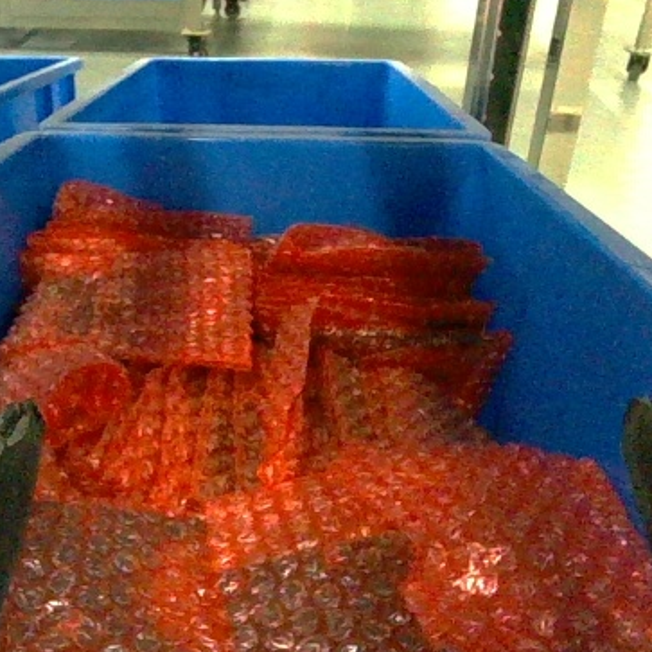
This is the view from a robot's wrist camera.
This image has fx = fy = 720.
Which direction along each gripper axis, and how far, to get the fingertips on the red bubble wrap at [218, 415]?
1.4 inches left, then 6.5 inches down, then 7.3 inches forward
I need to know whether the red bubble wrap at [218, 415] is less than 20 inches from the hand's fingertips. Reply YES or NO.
YES
